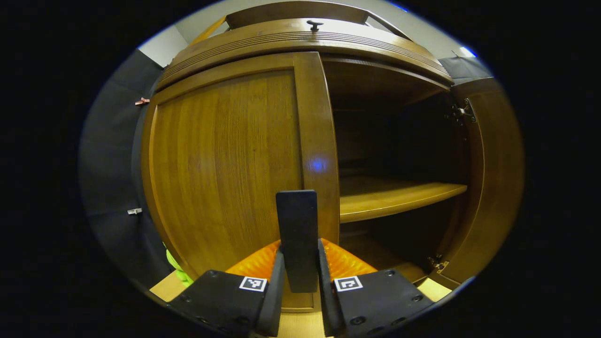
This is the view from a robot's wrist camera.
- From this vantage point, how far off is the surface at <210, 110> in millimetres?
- 140 mm.
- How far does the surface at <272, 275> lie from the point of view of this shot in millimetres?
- 76 mm.
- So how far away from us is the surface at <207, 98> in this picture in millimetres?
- 138 mm.
